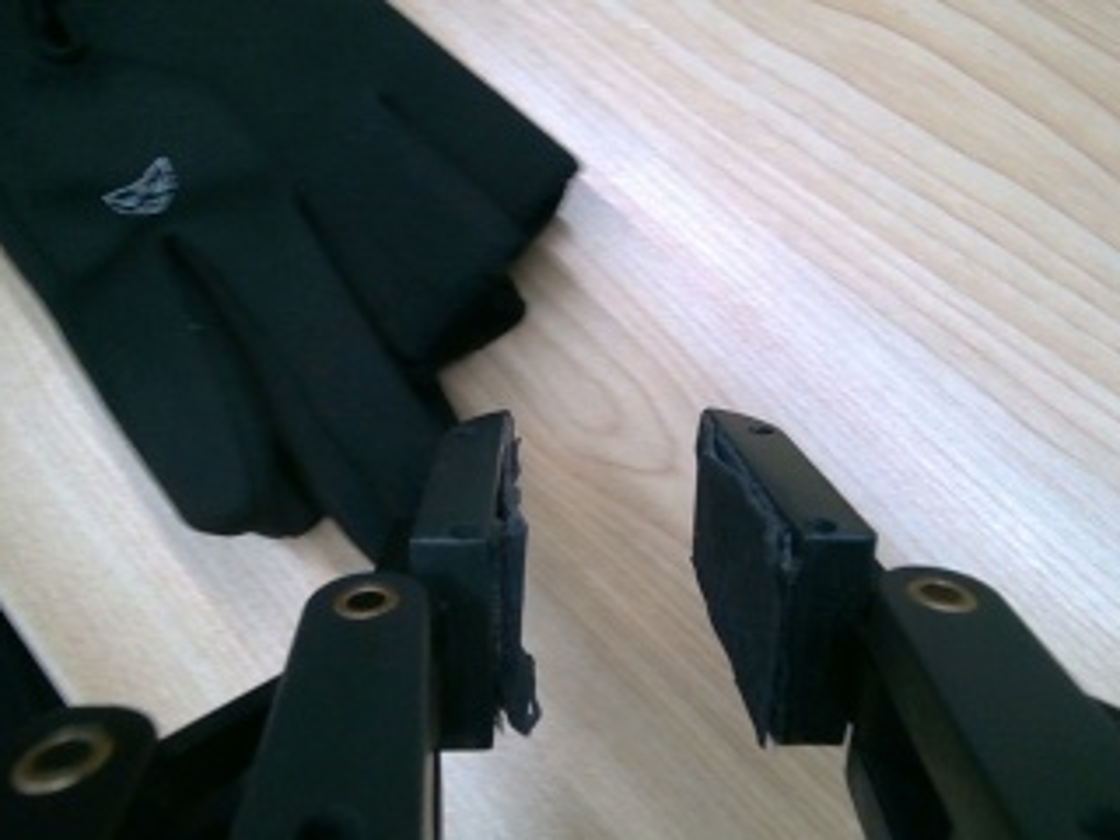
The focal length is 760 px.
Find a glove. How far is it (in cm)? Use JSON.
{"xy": [281, 421], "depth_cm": 14.8}
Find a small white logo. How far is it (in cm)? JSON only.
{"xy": [141, 201], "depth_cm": 16.3}
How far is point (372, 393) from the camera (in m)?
0.145
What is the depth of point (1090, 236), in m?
0.161
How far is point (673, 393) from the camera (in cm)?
15.7
